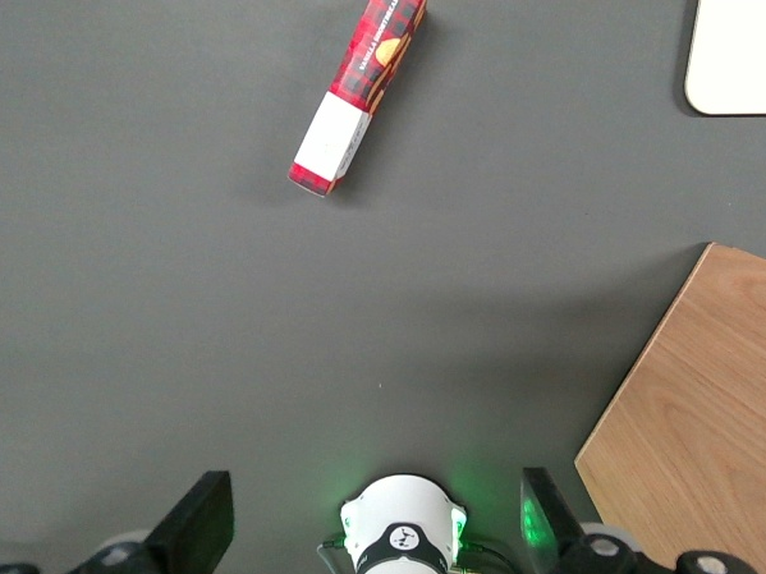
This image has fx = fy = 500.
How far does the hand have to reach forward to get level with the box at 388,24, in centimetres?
32.7
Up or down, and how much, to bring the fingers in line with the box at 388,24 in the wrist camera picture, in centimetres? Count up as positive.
26.1
